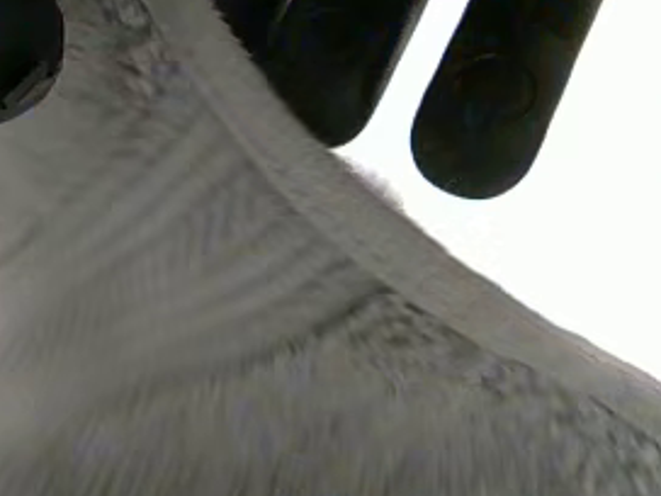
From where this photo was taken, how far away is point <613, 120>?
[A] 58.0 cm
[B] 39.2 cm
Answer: B
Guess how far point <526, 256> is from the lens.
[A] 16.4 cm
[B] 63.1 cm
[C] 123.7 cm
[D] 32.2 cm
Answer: D
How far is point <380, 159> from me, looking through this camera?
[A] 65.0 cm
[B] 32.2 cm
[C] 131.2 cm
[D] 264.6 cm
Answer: B
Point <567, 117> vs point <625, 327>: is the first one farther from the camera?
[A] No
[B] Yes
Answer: B
